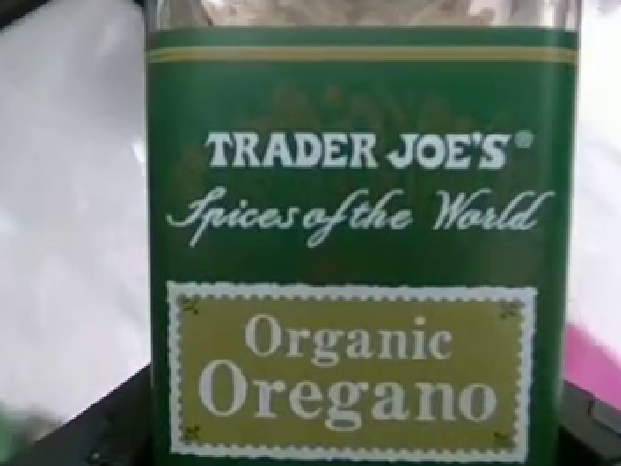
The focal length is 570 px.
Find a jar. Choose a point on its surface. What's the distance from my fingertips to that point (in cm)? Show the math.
Where the fingertips would meet: at (335, 352), depth ≈ 10.9 cm
Jar: at (361, 238), depth ≈ 5.6 cm
Forward = object depth − fingertip depth = 5.6 − 10.9 = -5.3 cm
Right of the fingertips ≈ -0.3 cm
Down from the fingertips ≈ -2.0 cm
Distance = √(forward² + right² + down²) = √((-5.3)² + (-0.3)² + (-2.0)²) = 5.7 cm
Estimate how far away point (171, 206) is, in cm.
5.6
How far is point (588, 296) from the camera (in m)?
0.248
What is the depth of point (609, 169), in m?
0.278
